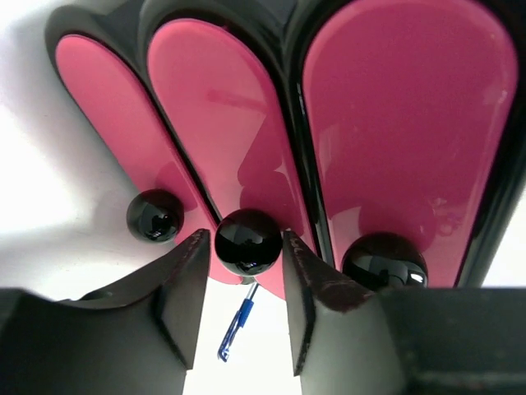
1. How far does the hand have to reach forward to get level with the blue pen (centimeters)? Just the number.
3.8
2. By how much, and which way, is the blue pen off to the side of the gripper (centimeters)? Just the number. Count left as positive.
+1.2
